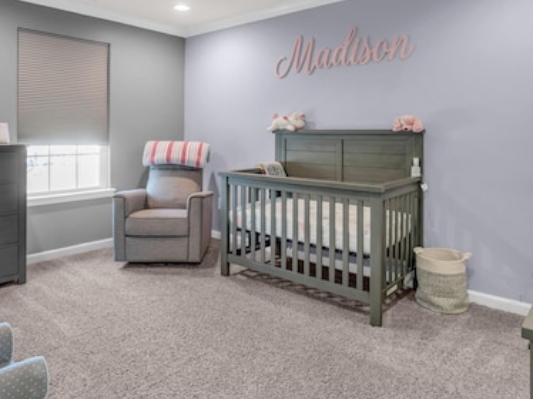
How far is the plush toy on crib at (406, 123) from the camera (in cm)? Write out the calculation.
Opposite edges: (392, 125), (424, 127)
Physical size ≈ 23.8 cm
Size in the image = √((424 − 392)² + (127 − 125)²) = 32 px
Focal length ≈ 400 px
Distance = focal length × physical size / size in the image = 400 × 23.8 / 32 = 297.5 cm
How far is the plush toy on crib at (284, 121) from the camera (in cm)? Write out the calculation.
Opposite edges: (267, 127), (306, 124)
Physical size ≈ 35.2 cm
Size in the image = √((306 − 267)² + (127 − 124)²) = 39 px
Distance = focal length × physical size / size in the image = 400 × 35.2 / 39 = 361.0 cm
